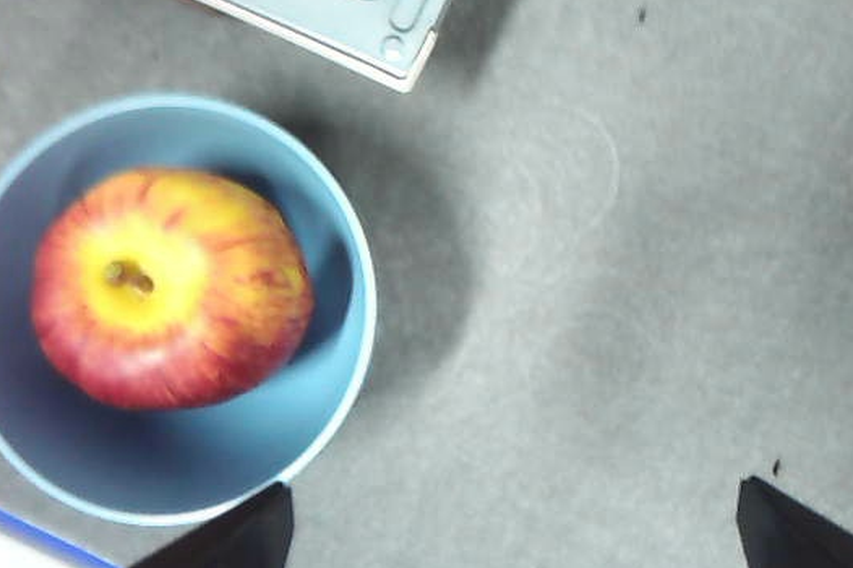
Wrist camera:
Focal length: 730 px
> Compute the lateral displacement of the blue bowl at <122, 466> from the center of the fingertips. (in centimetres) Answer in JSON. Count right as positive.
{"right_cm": -12.1}
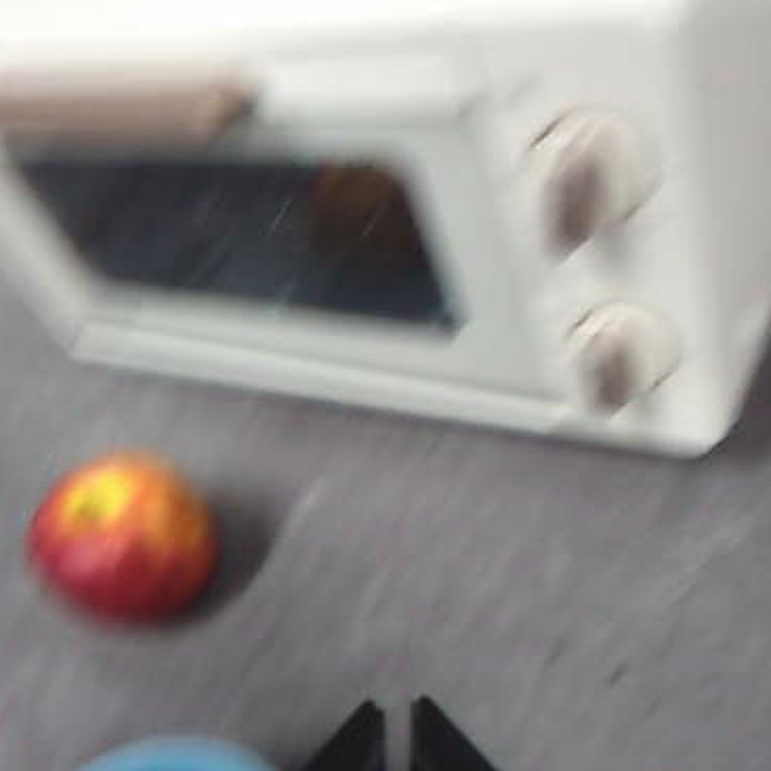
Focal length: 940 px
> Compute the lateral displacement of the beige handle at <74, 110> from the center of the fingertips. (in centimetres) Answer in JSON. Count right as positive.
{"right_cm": -11.6}
